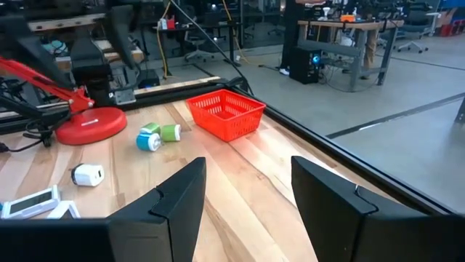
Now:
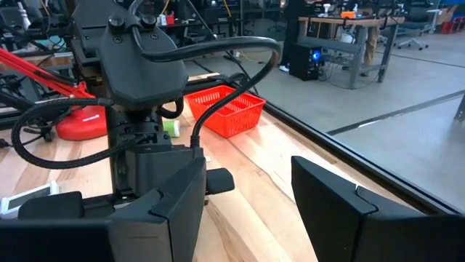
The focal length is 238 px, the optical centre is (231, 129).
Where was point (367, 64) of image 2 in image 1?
[367, 67]
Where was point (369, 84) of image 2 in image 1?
[369, 87]
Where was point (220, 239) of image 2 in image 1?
[221, 243]
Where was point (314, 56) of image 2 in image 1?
[314, 59]
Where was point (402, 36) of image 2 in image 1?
[402, 39]
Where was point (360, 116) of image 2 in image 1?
[360, 119]
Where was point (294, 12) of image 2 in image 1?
[294, 15]
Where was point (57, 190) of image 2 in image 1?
[58, 194]
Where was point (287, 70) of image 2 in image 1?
[287, 73]
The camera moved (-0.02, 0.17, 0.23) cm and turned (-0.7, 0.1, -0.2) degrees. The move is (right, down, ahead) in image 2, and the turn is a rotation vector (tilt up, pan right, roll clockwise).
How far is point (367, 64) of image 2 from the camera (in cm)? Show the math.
Match in image 1: (367, 67)
Lens distortion: small
Corrected for the turn = (367, 67) rotated by (0.7, -0.1, 0.2) degrees = (367, 64)
Disparity in x = 367 - 367 = 0 px, too small to triangulate
Depth by eye ~ 340.5 cm
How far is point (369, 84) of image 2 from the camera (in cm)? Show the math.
Match in image 1: (369, 87)
Lens distortion: small
Corrected for the turn = (369, 87) rotated by (0.7, -0.1, 0.2) degrees = (369, 85)
Disparity in y = 85 - 84 = 1 px, too small to triangulate
Depth by eye ~ 321.3 cm
